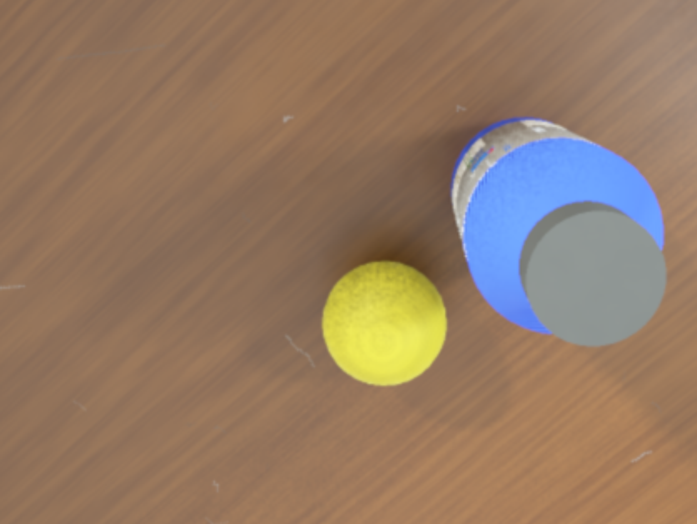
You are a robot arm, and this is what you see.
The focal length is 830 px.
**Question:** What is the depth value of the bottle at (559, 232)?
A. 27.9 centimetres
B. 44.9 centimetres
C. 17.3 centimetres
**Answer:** C

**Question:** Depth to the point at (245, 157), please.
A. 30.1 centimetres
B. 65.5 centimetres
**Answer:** A

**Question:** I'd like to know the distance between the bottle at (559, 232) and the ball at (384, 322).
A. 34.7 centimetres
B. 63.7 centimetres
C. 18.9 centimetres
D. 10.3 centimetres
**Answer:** D

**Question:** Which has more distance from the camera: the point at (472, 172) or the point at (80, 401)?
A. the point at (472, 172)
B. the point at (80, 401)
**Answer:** B

